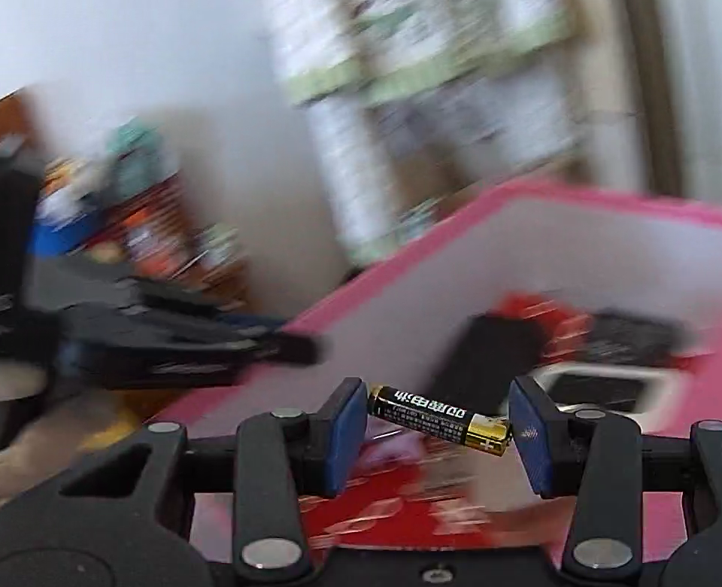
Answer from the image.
need distance the spot at [363, 532] to the box at [592, 210]
(A) 9 centimeters
(B) 25 centimeters
(C) 5 centimeters
(D) 15 centimeters
B
From the spot at [414, 221], how far is the spot at [131, 171]?
(A) 462 centimeters
(B) 132 centimeters
(C) 246 centimeters
(D) 70 centimeters
D
Give me the range from the camera to the box at [592, 210].
(A) 13 centimeters
(B) 35 centimeters
(C) 21 centimeters
(D) 57 centimeters
B
